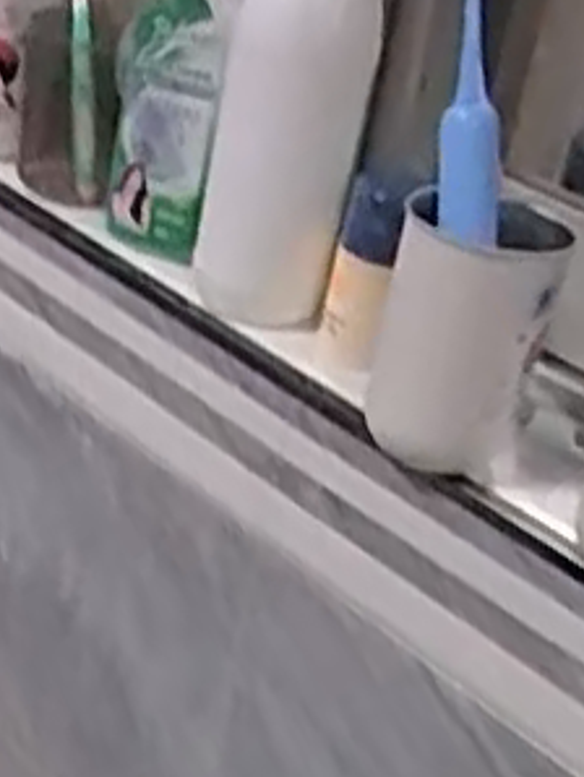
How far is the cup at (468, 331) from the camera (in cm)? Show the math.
Opposite edges: (506, 196), (443, 476)
Physical span ≈ 14.0 cm
Apparent span = sqrt((506 - 443)^2 + (476 - 196)^2) = 287 px
Focal length ≈ 1500 px
Distance from the camera = focal length * physical span / apparent span = 1500 * 14.0 / 287 = 73.2 cm
